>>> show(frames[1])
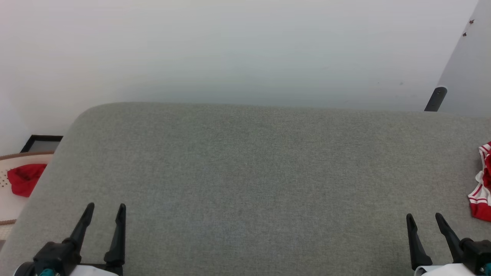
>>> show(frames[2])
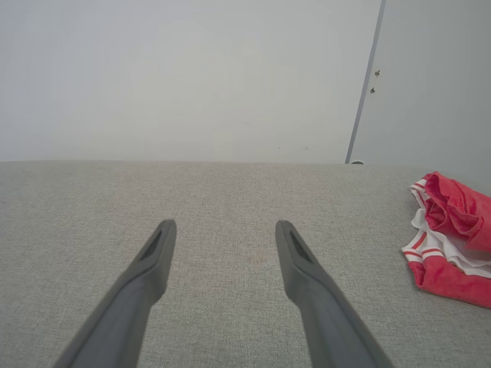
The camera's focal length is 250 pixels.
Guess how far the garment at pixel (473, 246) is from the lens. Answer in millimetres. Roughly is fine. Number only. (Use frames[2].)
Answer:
218
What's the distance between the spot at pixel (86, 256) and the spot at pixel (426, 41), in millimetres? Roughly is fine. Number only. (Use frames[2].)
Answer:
749
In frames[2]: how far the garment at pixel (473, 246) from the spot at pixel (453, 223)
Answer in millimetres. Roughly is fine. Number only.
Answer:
26
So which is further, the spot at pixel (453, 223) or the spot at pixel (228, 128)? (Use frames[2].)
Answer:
spot at pixel (228, 128)
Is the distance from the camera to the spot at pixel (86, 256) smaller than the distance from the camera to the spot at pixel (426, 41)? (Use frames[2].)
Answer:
Yes
